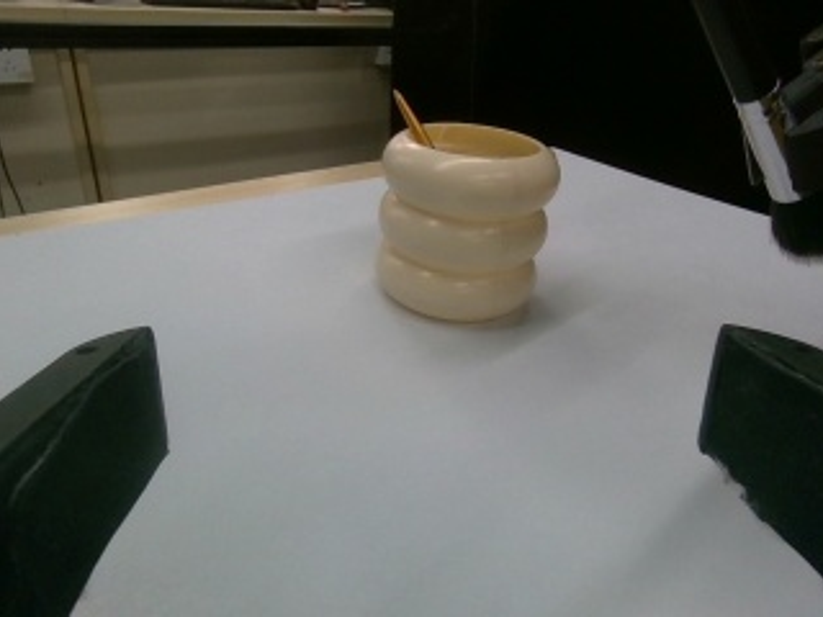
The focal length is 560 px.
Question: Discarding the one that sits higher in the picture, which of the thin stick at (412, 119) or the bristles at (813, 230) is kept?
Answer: the bristles

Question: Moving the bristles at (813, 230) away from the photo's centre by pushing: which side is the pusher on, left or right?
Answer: left

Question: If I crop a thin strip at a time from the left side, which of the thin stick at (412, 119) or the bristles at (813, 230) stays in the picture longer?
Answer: the bristles

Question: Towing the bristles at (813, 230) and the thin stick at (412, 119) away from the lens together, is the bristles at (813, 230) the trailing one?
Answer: yes

